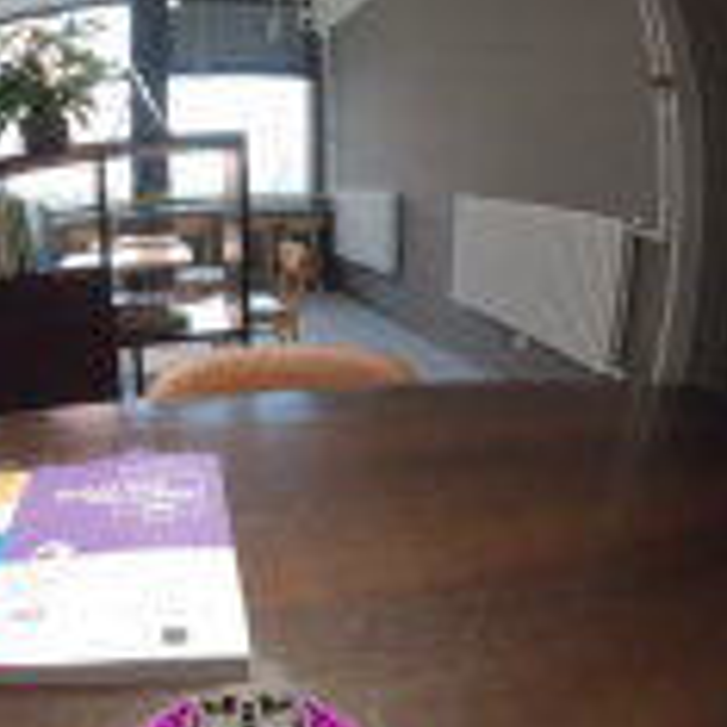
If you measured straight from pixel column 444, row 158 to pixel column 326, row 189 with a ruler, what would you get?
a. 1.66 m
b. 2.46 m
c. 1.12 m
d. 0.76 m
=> b
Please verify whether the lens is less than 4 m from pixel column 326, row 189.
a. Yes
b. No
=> b
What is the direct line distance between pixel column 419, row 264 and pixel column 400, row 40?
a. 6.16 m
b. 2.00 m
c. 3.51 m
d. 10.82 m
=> b
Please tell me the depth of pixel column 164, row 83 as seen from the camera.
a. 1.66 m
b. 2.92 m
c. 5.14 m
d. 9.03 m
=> c
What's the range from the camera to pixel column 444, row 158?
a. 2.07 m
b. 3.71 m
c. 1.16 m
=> b
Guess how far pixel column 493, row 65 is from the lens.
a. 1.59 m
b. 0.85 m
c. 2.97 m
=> c
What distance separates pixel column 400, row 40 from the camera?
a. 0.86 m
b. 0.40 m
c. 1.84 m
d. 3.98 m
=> d
